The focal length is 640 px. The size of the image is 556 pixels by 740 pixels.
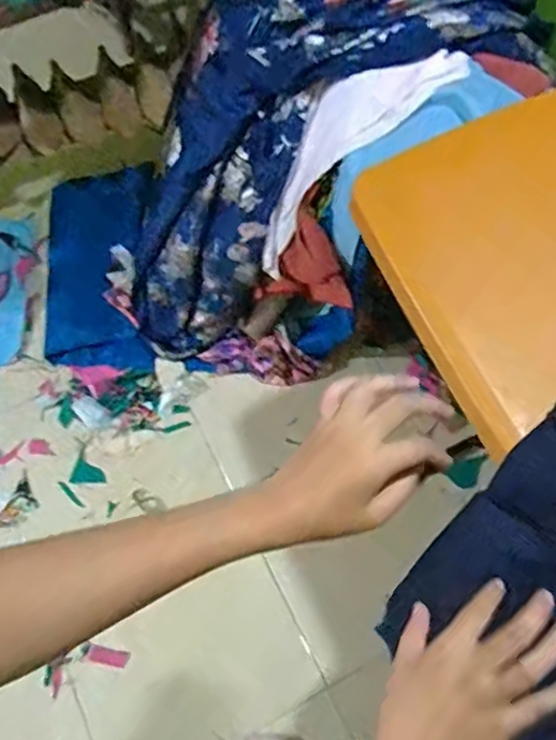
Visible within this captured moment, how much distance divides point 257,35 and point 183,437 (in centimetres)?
74.5

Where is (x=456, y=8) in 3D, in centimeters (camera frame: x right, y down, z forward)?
(26.1, -52.3, 92.7)

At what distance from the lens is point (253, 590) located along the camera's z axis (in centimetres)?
115.9

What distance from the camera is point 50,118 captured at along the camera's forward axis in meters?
1.403

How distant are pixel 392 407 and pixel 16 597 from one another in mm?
244

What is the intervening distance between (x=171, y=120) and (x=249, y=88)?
21.6 centimetres

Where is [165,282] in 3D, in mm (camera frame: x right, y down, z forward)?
(-213, -168, 1274)

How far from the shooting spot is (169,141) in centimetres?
121.0

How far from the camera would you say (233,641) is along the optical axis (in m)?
1.133

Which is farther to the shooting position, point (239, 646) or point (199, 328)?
point (199, 328)

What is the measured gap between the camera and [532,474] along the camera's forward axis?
1.732 feet

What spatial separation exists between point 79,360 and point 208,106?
1.993ft

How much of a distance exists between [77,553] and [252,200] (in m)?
0.832

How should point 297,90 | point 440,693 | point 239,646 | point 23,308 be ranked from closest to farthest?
1. point 440,693
2. point 297,90
3. point 239,646
4. point 23,308

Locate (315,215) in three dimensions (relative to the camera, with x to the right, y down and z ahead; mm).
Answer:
(60, -239, 997)

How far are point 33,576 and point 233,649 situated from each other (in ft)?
2.906

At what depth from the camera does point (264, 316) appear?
1327mm

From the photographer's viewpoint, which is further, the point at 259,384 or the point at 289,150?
the point at 259,384

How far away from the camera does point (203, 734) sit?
107.7 centimetres

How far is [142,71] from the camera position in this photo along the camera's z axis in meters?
1.386

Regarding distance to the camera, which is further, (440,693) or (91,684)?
(91,684)

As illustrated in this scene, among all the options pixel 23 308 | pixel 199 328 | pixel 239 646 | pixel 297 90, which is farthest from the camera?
pixel 23 308

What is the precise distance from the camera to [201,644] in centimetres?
113.9
